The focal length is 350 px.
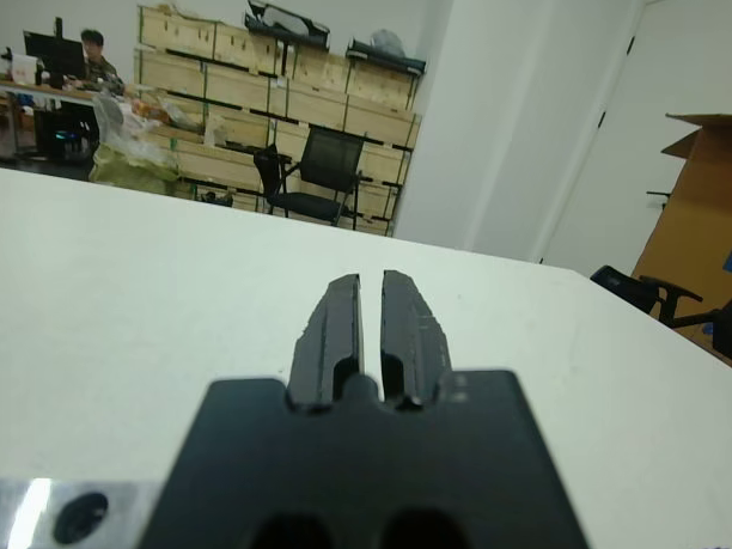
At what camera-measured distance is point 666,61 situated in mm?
1779

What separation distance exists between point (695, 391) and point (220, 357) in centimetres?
40.3

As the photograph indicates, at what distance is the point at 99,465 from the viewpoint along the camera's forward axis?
14.3 cm

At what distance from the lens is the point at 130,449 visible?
0.152 metres

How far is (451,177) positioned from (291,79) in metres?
1.214

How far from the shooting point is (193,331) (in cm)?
24.1

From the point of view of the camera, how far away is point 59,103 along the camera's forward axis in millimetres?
3050

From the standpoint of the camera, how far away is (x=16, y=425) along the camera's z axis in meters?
0.151

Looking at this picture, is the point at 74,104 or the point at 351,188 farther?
the point at 74,104

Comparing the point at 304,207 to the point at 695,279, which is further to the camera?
the point at 304,207

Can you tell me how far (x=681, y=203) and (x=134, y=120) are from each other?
9.221ft

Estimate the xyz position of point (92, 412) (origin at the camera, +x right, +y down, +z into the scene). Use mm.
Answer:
(-131, 66, 167)

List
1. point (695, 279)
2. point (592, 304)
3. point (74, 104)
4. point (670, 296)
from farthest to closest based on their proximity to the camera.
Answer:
1. point (74, 104)
2. point (695, 279)
3. point (670, 296)
4. point (592, 304)

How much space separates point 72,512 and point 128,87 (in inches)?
125.26

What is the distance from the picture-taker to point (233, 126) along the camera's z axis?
2473mm

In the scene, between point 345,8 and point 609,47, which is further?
point 345,8

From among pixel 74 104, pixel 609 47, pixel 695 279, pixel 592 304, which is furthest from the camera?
pixel 74 104

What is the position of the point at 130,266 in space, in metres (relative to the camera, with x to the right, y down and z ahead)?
(-0.204, -0.007, 0.312)

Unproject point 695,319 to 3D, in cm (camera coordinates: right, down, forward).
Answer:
(97.6, 13.4, 101.4)

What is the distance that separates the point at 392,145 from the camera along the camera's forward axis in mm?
2421

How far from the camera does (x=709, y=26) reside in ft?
5.074

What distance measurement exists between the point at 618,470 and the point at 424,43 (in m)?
2.842

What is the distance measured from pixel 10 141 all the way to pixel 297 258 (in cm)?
434.8
